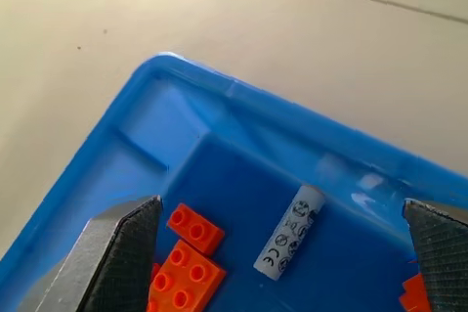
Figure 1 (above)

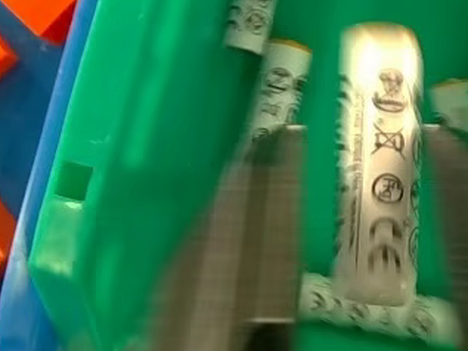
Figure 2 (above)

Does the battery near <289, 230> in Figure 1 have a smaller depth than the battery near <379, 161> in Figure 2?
No.
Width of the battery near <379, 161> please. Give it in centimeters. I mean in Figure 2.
1.3 centimeters.
